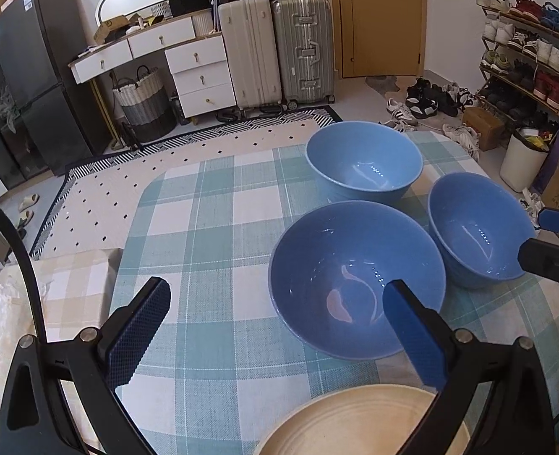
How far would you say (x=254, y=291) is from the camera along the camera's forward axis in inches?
15.31

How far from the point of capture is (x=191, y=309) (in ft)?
1.231

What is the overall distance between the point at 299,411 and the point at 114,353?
0.249 metres

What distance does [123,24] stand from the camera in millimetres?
1231

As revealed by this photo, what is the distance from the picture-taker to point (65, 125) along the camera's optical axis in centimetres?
147.2

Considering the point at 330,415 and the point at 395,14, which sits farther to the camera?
the point at 395,14

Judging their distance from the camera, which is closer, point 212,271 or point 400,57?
point 212,271

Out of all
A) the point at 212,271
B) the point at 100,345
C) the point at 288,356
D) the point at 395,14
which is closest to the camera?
the point at 100,345

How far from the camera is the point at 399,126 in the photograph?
5.051ft

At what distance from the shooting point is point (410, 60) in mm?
2225

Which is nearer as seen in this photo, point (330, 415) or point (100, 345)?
point (100, 345)

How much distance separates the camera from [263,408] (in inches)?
10.80

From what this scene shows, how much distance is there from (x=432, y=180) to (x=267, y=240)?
386mm

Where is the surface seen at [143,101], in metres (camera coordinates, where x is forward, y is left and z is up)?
(1.622, 1.065, 0.958)

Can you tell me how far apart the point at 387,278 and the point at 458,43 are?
113.47 inches

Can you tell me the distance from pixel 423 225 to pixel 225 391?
16.85 inches

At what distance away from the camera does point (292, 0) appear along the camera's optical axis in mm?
1240

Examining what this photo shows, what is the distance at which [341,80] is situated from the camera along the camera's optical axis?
2295 millimetres

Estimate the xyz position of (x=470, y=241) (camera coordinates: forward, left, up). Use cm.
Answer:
(36.9, -34.3, -3.4)

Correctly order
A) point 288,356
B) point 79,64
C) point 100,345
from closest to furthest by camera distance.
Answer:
point 100,345, point 288,356, point 79,64

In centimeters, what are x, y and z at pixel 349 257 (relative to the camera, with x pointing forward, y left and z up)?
(36.7, -10.3, -4.5)

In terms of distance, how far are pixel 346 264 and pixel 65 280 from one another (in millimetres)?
744

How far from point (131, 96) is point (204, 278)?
1862 mm
